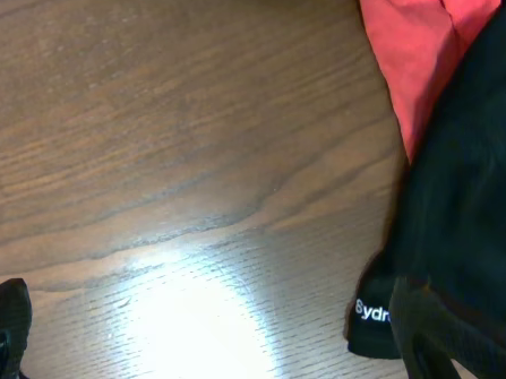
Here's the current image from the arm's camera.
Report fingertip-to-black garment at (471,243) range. Around 0.227 m, I'd say.
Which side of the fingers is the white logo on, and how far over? Maybe 0.117 m to the right.
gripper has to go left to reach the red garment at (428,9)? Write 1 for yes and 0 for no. 0
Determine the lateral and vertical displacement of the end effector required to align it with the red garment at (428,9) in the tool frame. It's 0.137 m to the right and 0.070 m up in the gripper's frame.
